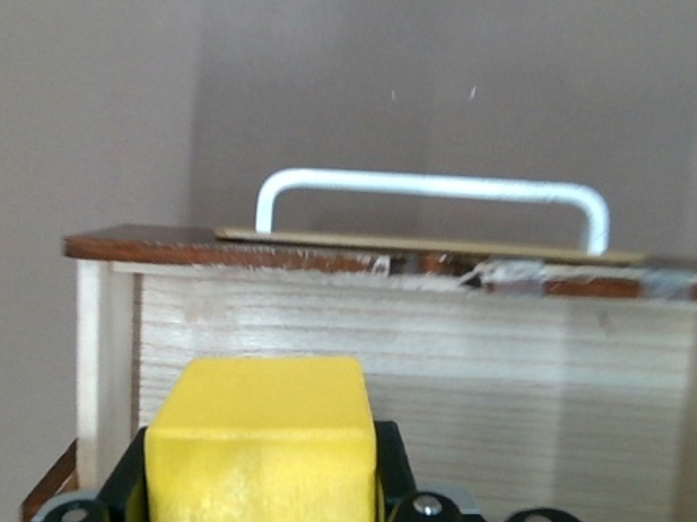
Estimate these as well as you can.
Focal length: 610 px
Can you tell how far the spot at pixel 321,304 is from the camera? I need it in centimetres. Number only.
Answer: 33.0
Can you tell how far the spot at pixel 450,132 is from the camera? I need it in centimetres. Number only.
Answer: 42.9
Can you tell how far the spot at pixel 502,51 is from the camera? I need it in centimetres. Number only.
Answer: 41.9
